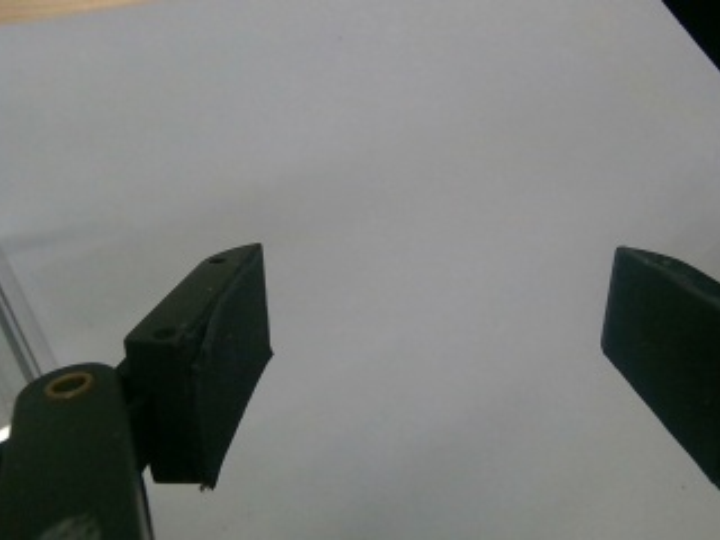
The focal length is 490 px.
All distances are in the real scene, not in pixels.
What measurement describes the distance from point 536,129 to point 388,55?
11.4 cm

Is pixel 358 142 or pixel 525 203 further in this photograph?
pixel 525 203

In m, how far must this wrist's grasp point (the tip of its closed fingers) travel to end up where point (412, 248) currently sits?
0.156

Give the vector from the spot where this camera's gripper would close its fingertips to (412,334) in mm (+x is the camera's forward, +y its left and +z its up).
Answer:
(135, -11, -30)

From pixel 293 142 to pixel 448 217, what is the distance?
0.097m

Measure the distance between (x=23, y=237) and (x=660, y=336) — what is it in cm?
23.4

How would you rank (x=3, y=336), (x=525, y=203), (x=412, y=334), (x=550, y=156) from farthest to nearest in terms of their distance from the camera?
(x=550, y=156) → (x=525, y=203) → (x=412, y=334) → (x=3, y=336)

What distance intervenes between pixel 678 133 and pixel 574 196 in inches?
5.80

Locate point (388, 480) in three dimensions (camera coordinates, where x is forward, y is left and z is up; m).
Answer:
(0.216, -0.013, -0.093)

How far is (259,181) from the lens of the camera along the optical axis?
0.254 metres

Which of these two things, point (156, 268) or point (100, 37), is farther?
point (100, 37)

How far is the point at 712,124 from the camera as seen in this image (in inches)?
15.88

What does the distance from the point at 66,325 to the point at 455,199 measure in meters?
0.205

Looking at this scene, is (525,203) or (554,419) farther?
(525,203)

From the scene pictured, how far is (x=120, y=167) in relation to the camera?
23.5 centimetres

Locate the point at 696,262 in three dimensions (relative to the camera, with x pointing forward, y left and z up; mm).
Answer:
(333, -240, 6)

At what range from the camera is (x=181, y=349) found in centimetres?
6.9

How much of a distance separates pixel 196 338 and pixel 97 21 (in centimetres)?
26.1

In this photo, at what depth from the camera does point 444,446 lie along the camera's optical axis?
22.9 centimetres

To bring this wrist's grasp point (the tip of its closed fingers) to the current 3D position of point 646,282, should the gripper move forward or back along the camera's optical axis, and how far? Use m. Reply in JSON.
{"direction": "back", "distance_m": 0.021}

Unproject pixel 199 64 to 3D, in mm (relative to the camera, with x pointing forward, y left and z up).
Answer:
(270, 87, 112)

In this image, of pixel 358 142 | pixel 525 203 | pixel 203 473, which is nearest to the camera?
pixel 203 473

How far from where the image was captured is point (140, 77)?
0.840 feet

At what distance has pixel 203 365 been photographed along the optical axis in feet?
0.238

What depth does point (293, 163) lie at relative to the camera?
264mm

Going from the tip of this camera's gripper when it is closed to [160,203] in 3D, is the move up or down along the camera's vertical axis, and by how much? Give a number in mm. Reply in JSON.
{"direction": "up", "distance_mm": 33}

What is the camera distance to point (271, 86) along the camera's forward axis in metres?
0.278
